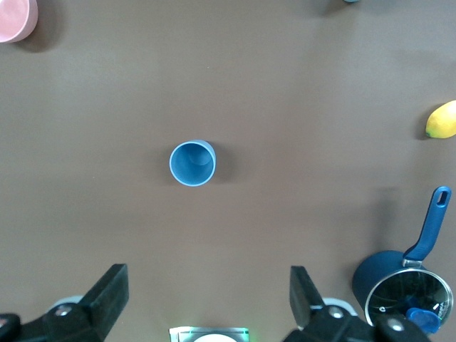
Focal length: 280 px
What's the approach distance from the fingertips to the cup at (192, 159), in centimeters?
Something like 42.3 centimeters.

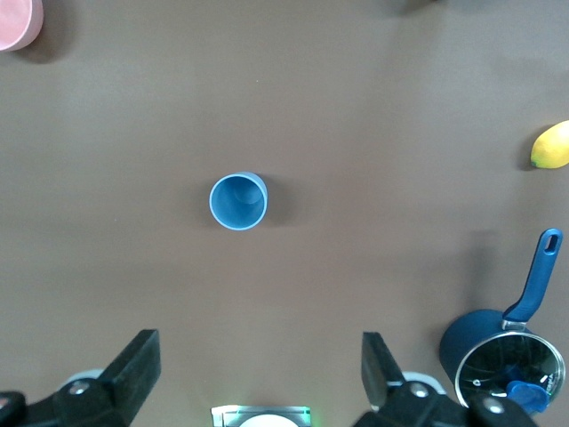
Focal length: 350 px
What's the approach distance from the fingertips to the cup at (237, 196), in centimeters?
Something like 42.1 centimeters.

